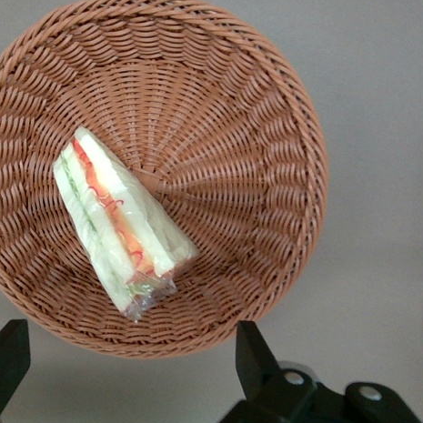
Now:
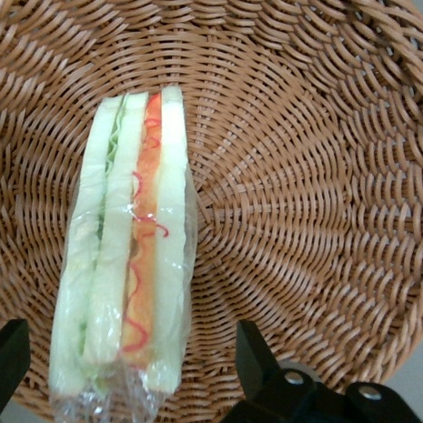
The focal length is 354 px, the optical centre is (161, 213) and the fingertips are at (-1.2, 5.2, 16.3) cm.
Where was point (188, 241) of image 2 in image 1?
[136, 198]
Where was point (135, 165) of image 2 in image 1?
[86, 183]
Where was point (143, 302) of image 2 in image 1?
[131, 240]
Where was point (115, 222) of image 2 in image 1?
[96, 216]
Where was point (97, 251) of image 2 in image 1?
[97, 236]
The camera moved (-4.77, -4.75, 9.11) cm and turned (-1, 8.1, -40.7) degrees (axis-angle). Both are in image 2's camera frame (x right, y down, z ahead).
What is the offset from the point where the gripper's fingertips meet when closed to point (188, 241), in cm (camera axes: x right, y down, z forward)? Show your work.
Same point in image 1: (136, 198)
Lens distortion: small
Without the rotation = (136, 198) rotated by (1, -8.1, 40.7) degrees = (107, 162)
Disparity in x = 107 - 188 = -81 px
Pixels from centre = 107 - 161 = -54 px
Depth = (focal length * move right - pixels from centre * move ahead) / disparity = (354 * (-4.77) - (-54) * 9.11) / (-81) = (-1688.58 - (-491.94)) / (-81) = -1196.64 / (-81) = 14.8 cm
Right of the camera = (x - centre x) * depth / focal length = (188 - 161) * 14.8 / 354 = 1.1 cm
Down from the camera = (y - centre y) * depth / focal length = (241 - 213) * 14.8 / 354 = 1.2 cm
Offset = (right, down, depth) - fingertips = (1.1, 1.2, 14.8) - (-1.2, 5.2, 16.3) = (2.3, -4.0, -1.5) cm
Is that point where the fingertips would close? no
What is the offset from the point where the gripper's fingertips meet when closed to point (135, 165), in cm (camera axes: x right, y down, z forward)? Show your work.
Same point in image 1: (86, 183)
Lens distortion: small
Without the rotation = (86, 183) rotated by (1, -8.1, 40.7) degrees = (78, 115)
Disparity in x = 78 - 135 = -57 px
Pixels from centre = 78 - 161 = -83 px
Depth = (focal length * move right - pixels from centre * move ahead) / disparity = (354 * (-4.77) - (-83) * 9.11) / (-57) = (-1688.58 - (-756.13)) / (-57) = -932.45 / (-57) = 16.4 cm
Right of the camera = (x - centre x) * depth / focal length = (135 - 161) * 16.4 / 354 = -1.2 cm
Down from the camera = (y - centre y) * depth / focal length = (165 - 213) * 16.4 / 354 = -2.2 cm
Offset = (right, down, depth) - fingertips = (-1.2, -2.2, 16.4) - (-1.2, 5.2, 16.3) = (0.0, -7.4, 0.1) cm
Is that point where the fingertips would close? no
